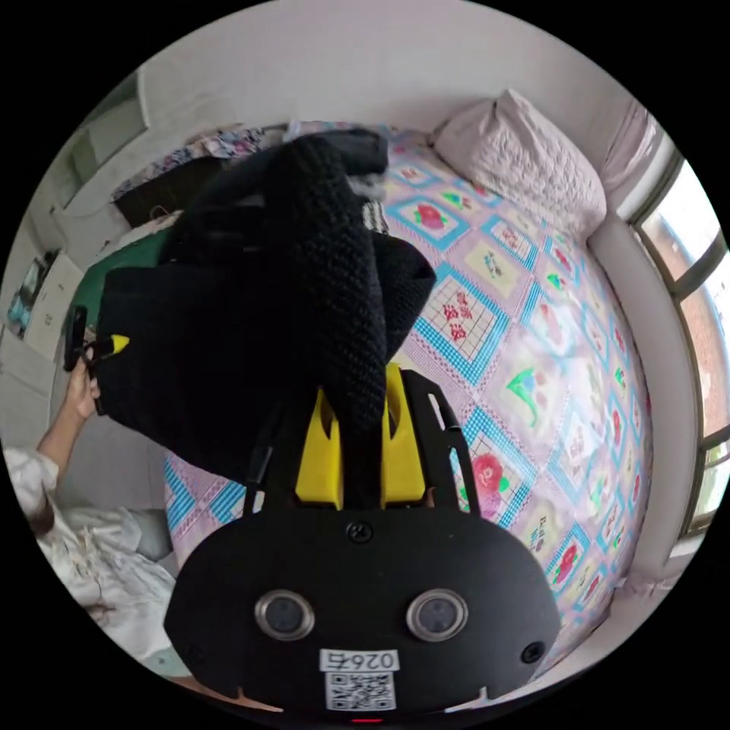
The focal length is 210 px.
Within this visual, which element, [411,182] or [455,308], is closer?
[455,308]

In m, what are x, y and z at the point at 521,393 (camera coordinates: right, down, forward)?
(0.342, 0.048, 0.399)

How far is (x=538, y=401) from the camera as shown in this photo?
1.314ft

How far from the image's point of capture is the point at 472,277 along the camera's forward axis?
477 millimetres

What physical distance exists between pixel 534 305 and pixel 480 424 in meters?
0.42

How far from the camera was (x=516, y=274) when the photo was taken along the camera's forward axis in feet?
1.71

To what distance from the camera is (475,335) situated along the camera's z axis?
42.2cm

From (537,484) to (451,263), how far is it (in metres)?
0.56

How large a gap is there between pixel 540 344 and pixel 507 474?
1.131 feet

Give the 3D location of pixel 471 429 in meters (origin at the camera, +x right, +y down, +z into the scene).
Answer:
(0.195, 0.106, 0.359)

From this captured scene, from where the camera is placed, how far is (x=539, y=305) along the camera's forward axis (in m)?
0.50

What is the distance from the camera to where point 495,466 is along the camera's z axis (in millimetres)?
345

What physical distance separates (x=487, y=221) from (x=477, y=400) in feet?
2.24

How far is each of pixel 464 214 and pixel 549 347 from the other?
1.717 ft

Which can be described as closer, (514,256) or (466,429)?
(466,429)

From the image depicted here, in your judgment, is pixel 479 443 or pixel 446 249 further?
pixel 446 249

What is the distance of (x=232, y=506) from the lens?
0.879 ft

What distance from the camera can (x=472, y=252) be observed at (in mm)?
513

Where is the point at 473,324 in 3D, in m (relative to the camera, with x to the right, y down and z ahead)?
(0.236, -0.104, 0.430)

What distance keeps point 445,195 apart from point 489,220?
0.19m

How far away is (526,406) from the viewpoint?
0.39m
